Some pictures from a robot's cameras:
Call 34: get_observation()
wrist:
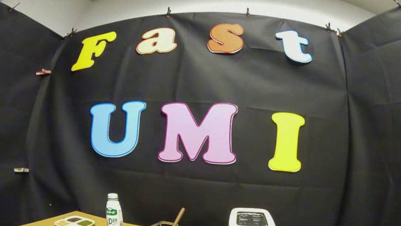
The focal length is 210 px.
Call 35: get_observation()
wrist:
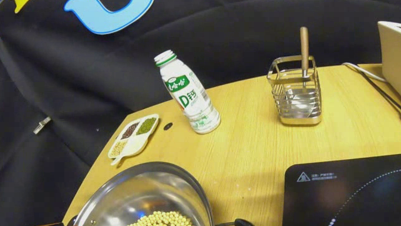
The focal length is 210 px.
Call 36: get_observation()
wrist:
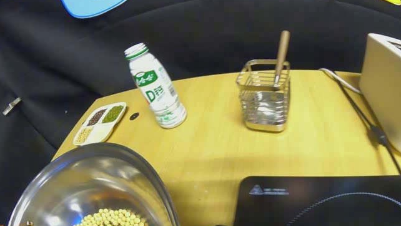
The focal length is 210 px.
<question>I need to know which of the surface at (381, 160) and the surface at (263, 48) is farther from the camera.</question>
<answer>The surface at (263, 48) is the more distant one.</answer>
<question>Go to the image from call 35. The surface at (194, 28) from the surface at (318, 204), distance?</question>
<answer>61.8 cm</answer>
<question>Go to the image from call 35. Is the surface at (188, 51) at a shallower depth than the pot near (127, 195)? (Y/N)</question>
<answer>N</answer>
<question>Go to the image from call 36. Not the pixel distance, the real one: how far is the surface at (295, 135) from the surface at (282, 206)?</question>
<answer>Roughly 17.2 cm.</answer>
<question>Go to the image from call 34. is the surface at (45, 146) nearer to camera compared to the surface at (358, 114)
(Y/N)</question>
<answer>N</answer>
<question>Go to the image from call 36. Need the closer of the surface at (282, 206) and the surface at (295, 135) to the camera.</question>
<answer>The surface at (282, 206) is nearer the lens.</answer>
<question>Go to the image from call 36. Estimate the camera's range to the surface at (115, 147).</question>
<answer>That's 17.7 cm.</answer>
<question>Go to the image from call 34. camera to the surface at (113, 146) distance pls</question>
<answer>Approximately 95.1 cm.</answer>
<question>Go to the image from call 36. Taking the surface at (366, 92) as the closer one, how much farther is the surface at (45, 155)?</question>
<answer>Just about 35.8 cm.</answer>
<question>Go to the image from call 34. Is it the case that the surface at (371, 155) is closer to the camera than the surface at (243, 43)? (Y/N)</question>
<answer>Y</answer>
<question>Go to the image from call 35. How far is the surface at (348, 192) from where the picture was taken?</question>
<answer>Depth: 14.4 cm.</answer>
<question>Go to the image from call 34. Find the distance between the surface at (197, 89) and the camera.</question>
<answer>Looks like 103.1 cm.</answer>
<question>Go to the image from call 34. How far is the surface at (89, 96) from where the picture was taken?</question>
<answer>I'd estimate 106.0 cm.</answer>
